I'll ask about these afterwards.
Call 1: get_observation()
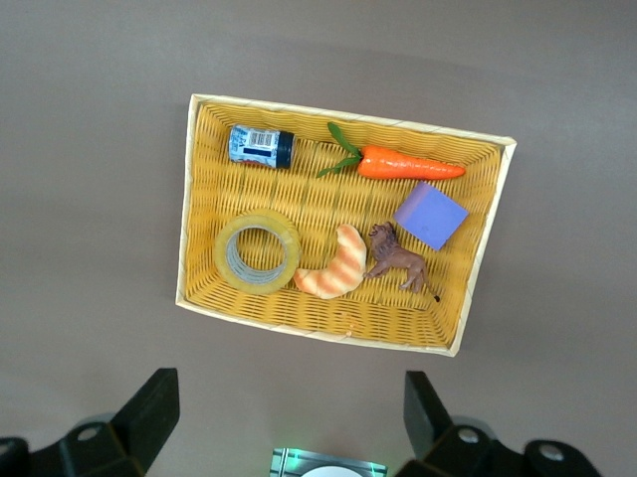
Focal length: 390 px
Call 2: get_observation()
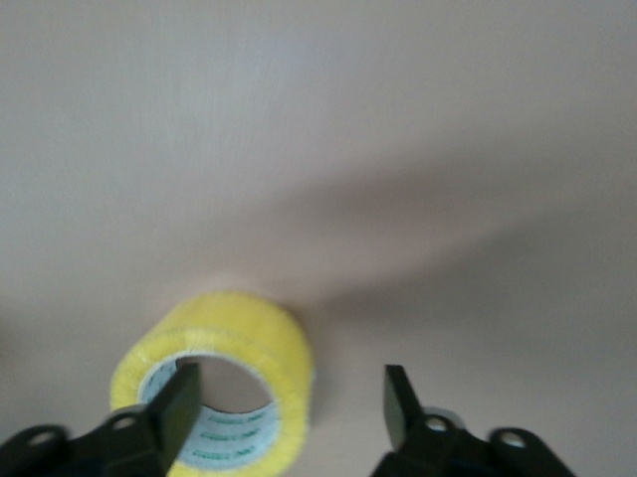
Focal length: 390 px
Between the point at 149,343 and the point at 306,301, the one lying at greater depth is the point at 306,301.
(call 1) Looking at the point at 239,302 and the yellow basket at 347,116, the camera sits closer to the yellow basket at 347,116.
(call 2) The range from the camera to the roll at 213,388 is 25.5 cm.
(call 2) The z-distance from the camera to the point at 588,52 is 19.9 cm.
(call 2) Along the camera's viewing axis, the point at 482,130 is 21.2 cm out.
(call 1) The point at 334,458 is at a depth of 64.6 cm.
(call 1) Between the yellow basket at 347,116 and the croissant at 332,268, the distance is 20.2 cm.
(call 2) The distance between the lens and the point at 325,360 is 25.3 cm.
